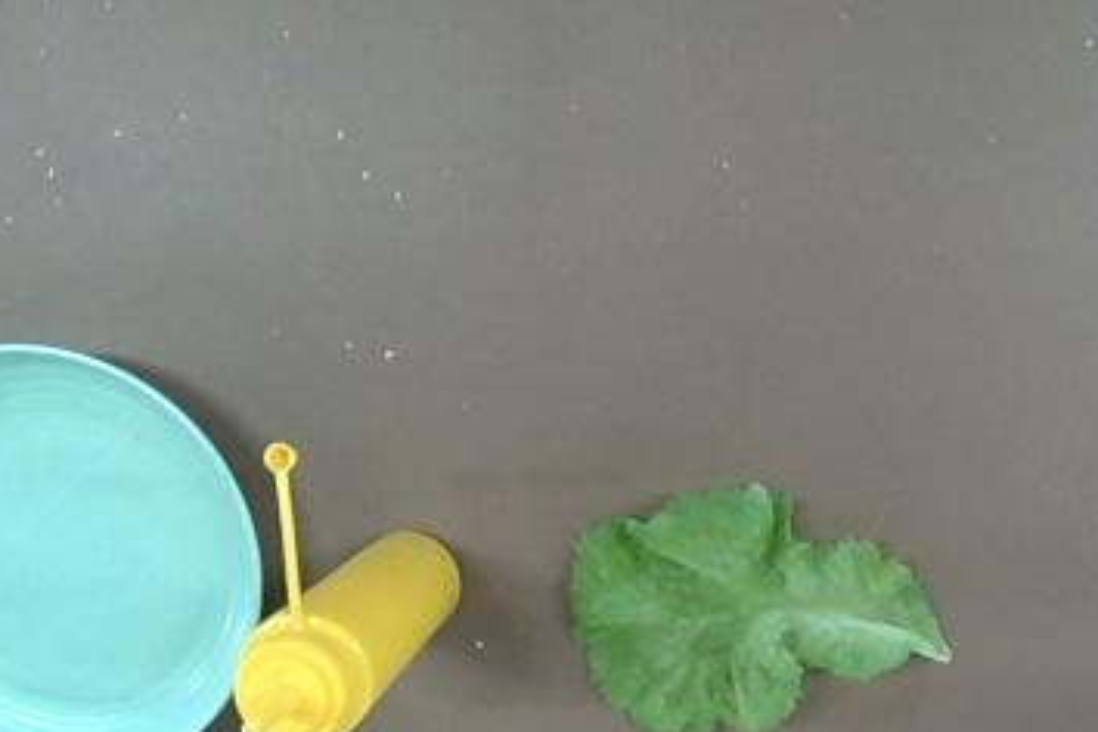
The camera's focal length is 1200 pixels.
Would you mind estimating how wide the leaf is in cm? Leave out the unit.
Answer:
14.0
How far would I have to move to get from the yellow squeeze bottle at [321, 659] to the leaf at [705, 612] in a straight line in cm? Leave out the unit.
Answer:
18.9
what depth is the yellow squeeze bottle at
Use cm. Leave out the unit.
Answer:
39.7
